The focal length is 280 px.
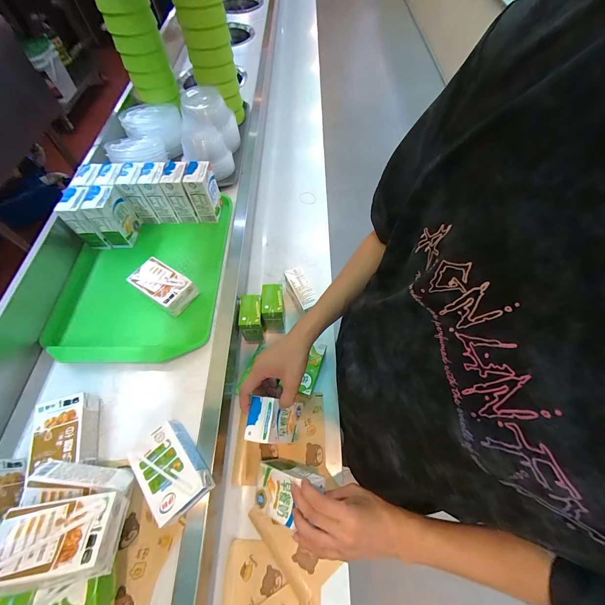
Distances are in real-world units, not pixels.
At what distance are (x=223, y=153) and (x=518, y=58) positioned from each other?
600 mm

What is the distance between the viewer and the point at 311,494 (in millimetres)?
359

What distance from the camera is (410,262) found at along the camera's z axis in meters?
0.276

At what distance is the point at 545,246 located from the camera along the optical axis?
16.7cm

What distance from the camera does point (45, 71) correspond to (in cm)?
177.1

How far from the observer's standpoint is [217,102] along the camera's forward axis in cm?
67.2

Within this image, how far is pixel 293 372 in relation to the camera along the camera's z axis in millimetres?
401

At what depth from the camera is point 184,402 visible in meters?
0.451

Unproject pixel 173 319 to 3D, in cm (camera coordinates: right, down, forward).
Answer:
(-23.8, 3.2, 51.3)

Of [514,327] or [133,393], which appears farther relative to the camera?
[133,393]

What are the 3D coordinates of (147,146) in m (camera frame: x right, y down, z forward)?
(-0.352, -0.353, 0.630)

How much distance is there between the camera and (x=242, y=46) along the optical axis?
3.624 ft

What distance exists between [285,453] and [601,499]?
0.441 m

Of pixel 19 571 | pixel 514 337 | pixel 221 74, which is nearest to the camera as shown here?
pixel 514 337

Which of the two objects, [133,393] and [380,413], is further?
[133,393]

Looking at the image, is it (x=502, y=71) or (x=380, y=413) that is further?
(x=380, y=413)

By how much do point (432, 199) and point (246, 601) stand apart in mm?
600

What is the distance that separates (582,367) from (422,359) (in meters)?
0.117

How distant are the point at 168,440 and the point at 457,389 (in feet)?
1.197

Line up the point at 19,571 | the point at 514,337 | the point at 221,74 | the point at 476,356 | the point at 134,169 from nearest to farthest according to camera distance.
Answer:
the point at 514,337 → the point at 476,356 → the point at 19,571 → the point at 134,169 → the point at 221,74

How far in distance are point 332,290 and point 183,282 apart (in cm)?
26.9

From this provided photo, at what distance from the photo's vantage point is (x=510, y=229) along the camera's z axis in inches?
7.16

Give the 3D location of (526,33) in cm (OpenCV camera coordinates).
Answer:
(14.1, -17.0, 17.6)
